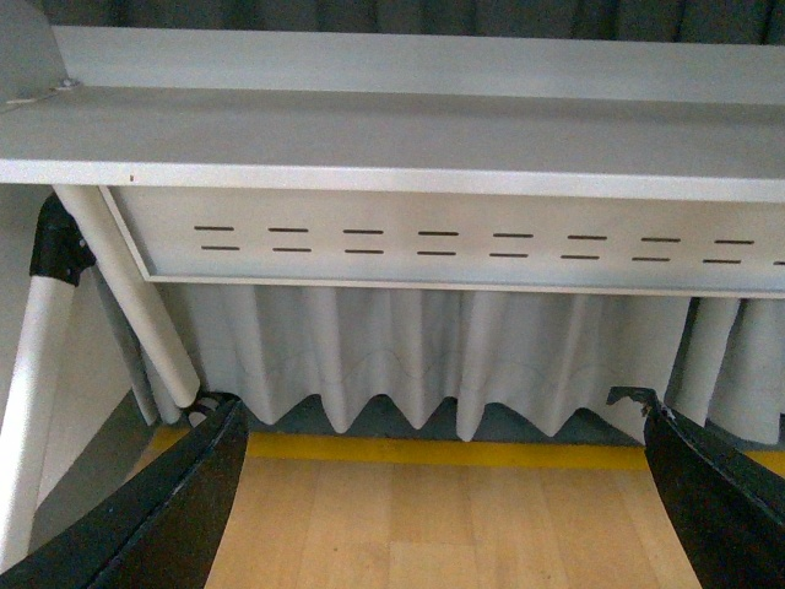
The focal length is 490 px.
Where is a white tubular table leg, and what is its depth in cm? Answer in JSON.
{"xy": [137, 297], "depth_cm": 60.6}
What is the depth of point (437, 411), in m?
0.835
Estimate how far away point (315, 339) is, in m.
0.719
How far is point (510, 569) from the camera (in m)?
0.656
